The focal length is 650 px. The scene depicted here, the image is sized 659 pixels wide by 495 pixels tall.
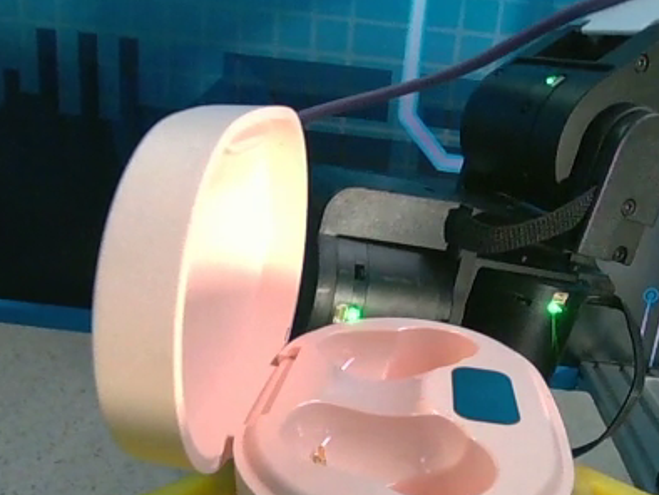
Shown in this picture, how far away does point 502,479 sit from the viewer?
68 millimetres

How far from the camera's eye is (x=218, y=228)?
93 mm

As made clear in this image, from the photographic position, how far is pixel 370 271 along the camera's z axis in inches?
8.52

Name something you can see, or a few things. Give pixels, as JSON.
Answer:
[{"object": "lid", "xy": [193, 283]}]

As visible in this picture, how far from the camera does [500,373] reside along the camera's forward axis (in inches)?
3.40

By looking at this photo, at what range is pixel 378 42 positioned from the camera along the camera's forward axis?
0.656 m

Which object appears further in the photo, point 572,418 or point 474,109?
point 572,418

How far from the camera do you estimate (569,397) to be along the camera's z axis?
63.3 centimetres

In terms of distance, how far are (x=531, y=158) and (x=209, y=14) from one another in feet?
1.718

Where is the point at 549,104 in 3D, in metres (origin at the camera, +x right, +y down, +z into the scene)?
(0.078, -0.051, 0.225)

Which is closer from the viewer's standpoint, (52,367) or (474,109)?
(474,109)

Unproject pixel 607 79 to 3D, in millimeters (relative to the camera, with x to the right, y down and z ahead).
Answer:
(95, -57, 215)

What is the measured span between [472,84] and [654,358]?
36.9 cm

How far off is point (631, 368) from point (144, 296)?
743 mm

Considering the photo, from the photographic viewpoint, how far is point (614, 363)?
70.8 cm

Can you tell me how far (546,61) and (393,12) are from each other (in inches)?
16.79

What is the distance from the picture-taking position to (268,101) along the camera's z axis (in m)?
0.690

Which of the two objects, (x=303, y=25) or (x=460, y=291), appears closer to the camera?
(x=460, y=291)
